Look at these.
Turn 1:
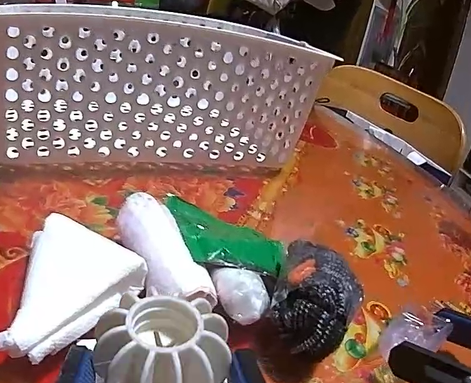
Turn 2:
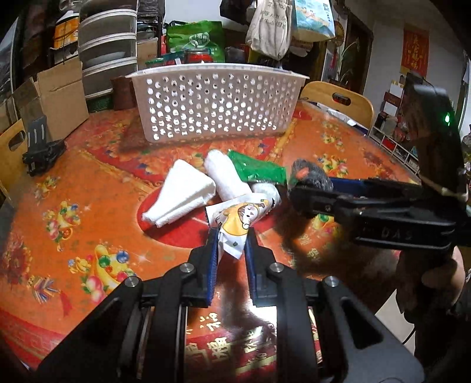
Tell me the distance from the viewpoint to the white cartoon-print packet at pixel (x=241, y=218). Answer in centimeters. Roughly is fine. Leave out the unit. 11
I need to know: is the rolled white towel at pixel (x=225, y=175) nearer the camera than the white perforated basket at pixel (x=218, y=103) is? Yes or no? Yes
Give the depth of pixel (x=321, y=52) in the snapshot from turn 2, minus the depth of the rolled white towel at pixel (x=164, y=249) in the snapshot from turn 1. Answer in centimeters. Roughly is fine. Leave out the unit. 135
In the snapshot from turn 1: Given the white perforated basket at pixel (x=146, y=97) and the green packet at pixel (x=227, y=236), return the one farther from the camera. white perforated basket
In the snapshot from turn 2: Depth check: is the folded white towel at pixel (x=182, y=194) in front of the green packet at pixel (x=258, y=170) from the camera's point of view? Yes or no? Yes
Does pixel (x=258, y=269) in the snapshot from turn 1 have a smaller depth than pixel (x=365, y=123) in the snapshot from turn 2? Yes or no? Yes
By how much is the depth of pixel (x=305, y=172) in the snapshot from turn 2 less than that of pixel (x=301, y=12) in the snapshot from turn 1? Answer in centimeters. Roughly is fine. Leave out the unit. 99
